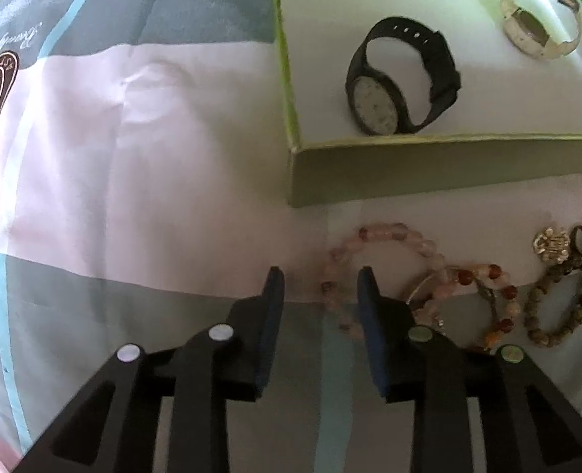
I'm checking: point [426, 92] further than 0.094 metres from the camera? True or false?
true
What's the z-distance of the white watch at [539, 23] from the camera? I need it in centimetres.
12.8
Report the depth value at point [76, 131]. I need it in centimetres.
13.5
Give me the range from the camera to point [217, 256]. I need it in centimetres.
13.2
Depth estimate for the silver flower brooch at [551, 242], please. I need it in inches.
5.1
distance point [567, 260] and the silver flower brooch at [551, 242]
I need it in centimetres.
2.0
